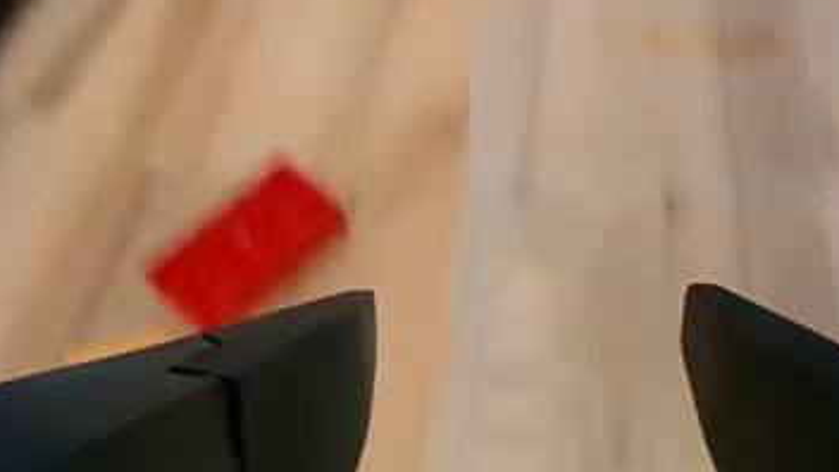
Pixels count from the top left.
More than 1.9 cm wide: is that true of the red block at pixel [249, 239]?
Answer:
yes
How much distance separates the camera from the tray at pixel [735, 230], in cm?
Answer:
~27.9 cm
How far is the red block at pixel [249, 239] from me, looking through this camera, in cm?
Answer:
~26.3 cm
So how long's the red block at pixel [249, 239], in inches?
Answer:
~2.5 in
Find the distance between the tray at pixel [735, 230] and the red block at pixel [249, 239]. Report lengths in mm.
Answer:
~172 mm
